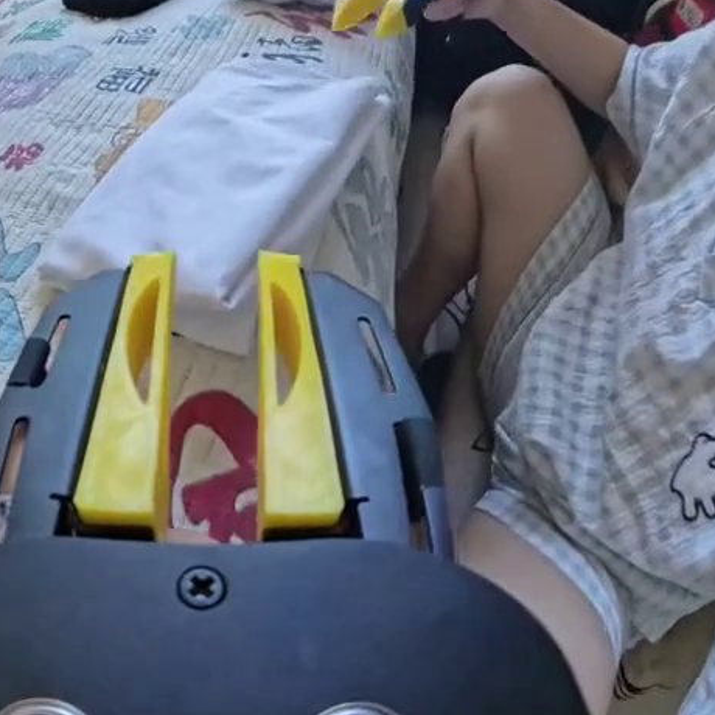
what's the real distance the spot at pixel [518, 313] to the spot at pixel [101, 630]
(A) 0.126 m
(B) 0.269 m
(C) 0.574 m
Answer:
(C) 0.574 m
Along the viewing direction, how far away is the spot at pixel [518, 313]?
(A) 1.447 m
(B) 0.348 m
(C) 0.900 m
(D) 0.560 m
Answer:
(D) 0.560 m
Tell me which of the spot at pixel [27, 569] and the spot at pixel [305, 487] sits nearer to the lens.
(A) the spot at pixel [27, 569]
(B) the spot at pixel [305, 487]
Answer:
(A) the spot at pixel [27, 569]
